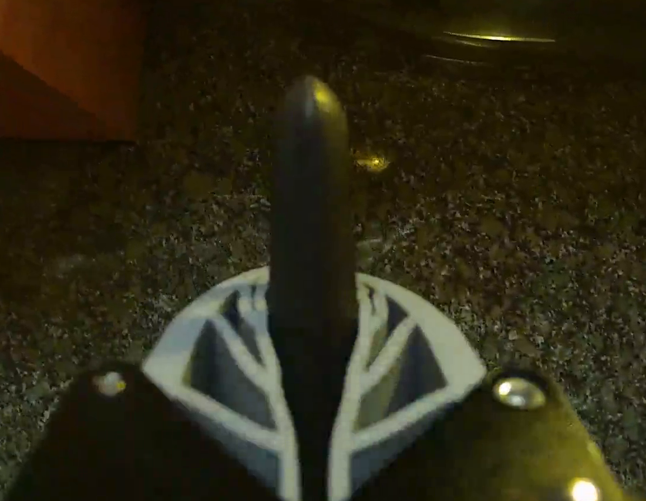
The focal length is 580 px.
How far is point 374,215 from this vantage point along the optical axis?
0.537m

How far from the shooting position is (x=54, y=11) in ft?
1.092

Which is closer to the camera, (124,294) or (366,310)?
(366,310)

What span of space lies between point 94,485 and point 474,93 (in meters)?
0.532

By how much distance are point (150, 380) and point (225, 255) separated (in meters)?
0.453

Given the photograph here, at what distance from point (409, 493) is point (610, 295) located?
0.541 metres

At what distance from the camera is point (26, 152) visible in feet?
1.733

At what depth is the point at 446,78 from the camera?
0.539 metres

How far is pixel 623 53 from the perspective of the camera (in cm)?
53.9

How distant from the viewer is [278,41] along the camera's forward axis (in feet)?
1.753

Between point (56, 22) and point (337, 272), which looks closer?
point (337, 272)

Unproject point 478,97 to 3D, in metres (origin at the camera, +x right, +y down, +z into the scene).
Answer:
(0.153, -0.143, 0.539)

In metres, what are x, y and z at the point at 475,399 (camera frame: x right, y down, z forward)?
(0.021, 0.021, 0.082)

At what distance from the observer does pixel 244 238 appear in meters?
0.534

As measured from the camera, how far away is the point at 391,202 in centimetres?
53.7

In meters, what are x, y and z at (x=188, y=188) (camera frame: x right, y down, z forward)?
(-0.126, -0.054, 0.533)

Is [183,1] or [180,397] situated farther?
[183,1]

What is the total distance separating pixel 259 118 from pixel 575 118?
0.311 metres

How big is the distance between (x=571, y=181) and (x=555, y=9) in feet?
0.555

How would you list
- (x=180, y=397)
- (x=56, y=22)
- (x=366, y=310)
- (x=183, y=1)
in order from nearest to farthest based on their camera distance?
(x=180, y=397)
(x=366, y=310)
(x=56, y=22)
(x=183, y=1)

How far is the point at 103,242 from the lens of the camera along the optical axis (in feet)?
1.741

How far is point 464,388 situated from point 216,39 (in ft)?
1.686

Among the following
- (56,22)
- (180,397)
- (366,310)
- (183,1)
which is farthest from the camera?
(183,1)
